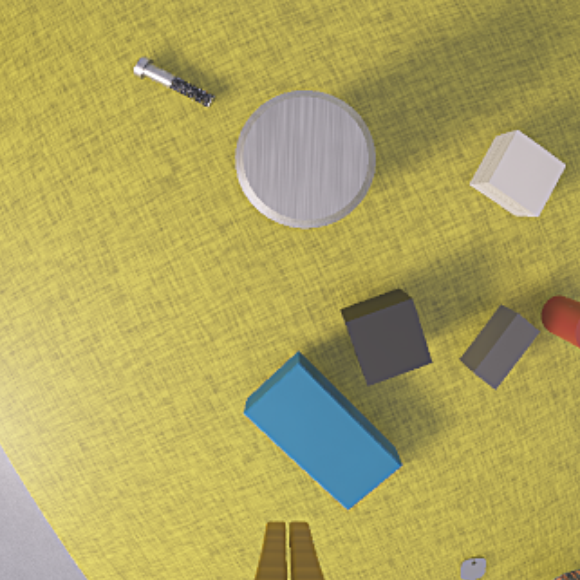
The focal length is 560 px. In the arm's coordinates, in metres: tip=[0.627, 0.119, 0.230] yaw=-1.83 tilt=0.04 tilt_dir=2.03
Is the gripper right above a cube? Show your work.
Cube: at (387, 336)
Going straight down, the gripper lands at: (291, 305)
Error right in the picture ≈ 0.061 m
Error up in the picture ≈ -0.010 m
Picture right, in the arm's axes = (cos(yaw), sin(yaw)) = (cos(-1.83), sin(-1.83)) = (-0.256, -0.967)
Picture up, in the arm's axes = (-sin(yaw), cos(yaw)) = (0.967, -0.256)
Move = error right · picture right + error up · picture up = 0.061 · (-0.256, -0.967) + (-0.010) · (0.967, -0.256) = (-0.025, -0.056) m
New position = tip + move = (0.627, 0.119) + (-0.025, -0.056) = (0.602, 0.063) m
Length of the move = √((-0.025)² + (-0.056)²) = 0.061 m
Lined up (within 0.02 m)? 0.061 ≥ 0.02, so no
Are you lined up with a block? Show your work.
Block: at (322, 430)
Going straight down, the gripper lands at: (291, 305)
Error right in the picture ≈ 0.023 m
Error up in the picture ≈ -0.080 m
Picture right, in the arm's axes = (cos(yaw), sin(yaw)) = (cos(-1.83), sin(-1.83)) = (-0.256, -0.967)
Picture up, in the arm's axes = (-sin(yaw), cos(yaw)) = (0.967, -0.256)
Move = error right · picture right + error up · picture up = 0.023 · (-0.256, -0.967) + (-0.080) · (0.967, -0.256) = (-0.083, -0.002) m
New position = tip + move = (0.627, 0.119) + (-0.083, -0.002) = (0.544, 0.117) m
Length of the move = √((-0.083)² + (-0.002)²) = 0.083 m
Lined up (within 0.02 m)? 0.083 ≥ 0.02, so no
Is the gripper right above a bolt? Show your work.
Bolt: at (172, 82)
Going straight down, the gripper lands at: (291, 305)
Error right in the picture ≈ -0.083 m
Error up in the picture ≈ 0.153 m
Picture right, in the arm's axes = (cos(yaw), sin(yaw)) = (cos(-1.83), sin(-1.83)) = (-0.256, -0.967)
Picture up, in the arm's axes = (-sin(yaw), cos(yaw)) = (0.967, -0.256)
Move = error right · picture right + error up · picture up = -0.083 · (-0.256, -0.967) + 0.153 · (0.967, -0.256) = (0.169, 0.041) m
New position = tip + move = (0.627, 0.119) + (0.169, 0.041) = (0.796, 0.160) m
Length of the move = √(0.169² + 0.041²) = 0.174 m
Lined up (within 0.02 m)? 0.174 ≥ 0.02, so no
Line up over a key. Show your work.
Key: at (470, 573)
Going straight down, the gripper lands at: (291, 305)
Error right in the picture ≈ 0.160 m
Error up in the picture ≈ -0.226 m
Picture right, in the arm's axes = (cos(yaw), sin(yaw)) = (cos(-1.83), sin(-1.83)) = (-0.256, -0.967)
Picture up, in the arm's axes = (-sin(yaw), cos(yaw)) = (0.967, -0.256)
Move = error right · picture right + error up · picture up = 0.160 · (-0.256, -0.967) + (-0.226) · (0.967, -0.256) = (-0.260, -0.097) m
New position = tip + move = (0.627, 0.119) + (-0.260, -0.097) = (0.367, 0.022) m
Length of the move = √((-0.260)² + (-0.097)²) = 0.278 m
Lined up before moving (within 0.02 m)? 0.278 ≥ 0.02, so no
